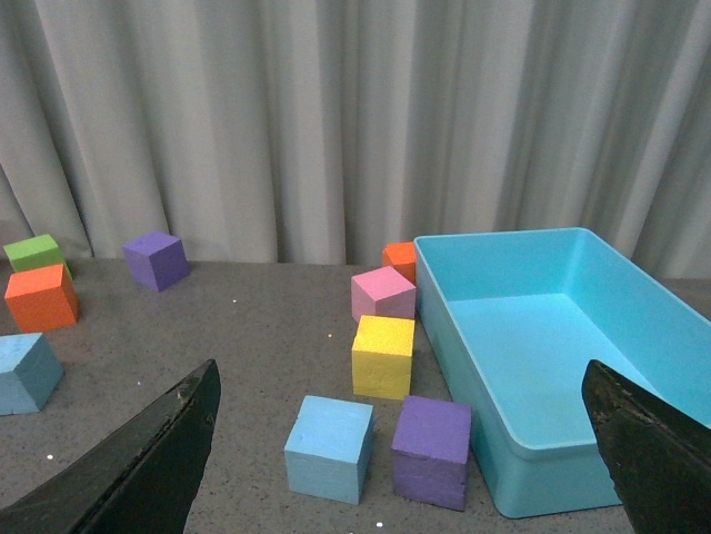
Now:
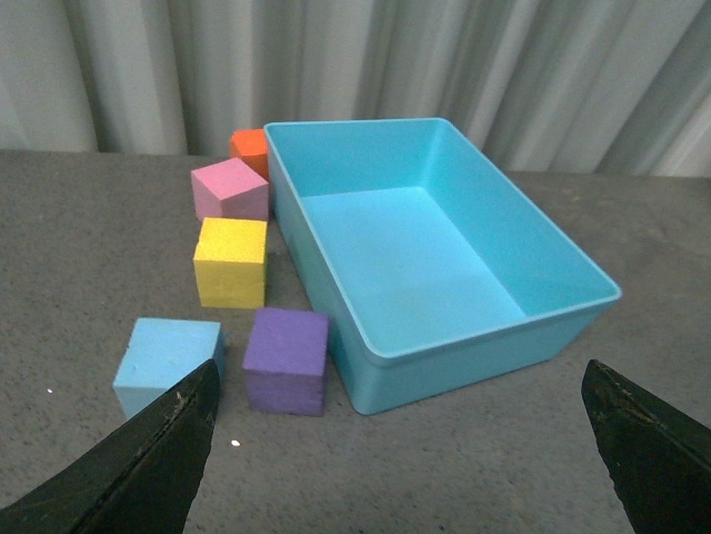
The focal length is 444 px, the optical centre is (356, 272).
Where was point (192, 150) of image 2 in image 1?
[349, 261]
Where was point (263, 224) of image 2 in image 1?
[412, 322]
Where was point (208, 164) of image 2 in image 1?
[364, 271]
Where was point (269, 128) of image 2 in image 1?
[418, 241]
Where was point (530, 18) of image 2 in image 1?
[674, 132]
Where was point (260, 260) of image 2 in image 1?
[408, 354]
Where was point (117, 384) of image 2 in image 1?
[287, 448]
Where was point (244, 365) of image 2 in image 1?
[393, 446]
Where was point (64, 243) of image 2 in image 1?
[249, 333]
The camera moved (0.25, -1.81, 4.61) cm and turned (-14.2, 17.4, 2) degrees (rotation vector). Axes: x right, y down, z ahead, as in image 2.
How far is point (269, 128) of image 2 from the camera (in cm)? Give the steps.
Same point in image 1: (418, 241)
Lens distortion: small
Without the rotation = (418, 241) rotated by (14.2, -17.4, -2) degrees = (278, 125)
Disparity in x = 278 - 269 = 9 px, too small to triangulate
Estimated depth ≈ 48.5 cm
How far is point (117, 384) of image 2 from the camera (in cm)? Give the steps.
Same point in image 1: (287, 448)
Lens distortion: small
Without the rotation = (287, 448) rotated by (14.2, -17.4, -2) degrees = (152, 344)
Disparity in y = 344 - 384 = -40 px
Pixels from centre = 344 - 272 = 72 px
Depth = (focal length × move down - pixels from centre × move ahead) / disparity = (444 × (-1.81) - 72 × 4.61) / (-40) = (-803.64 - 331.92) / (-40) = -1135.56 / (-40) = 28.4 cm
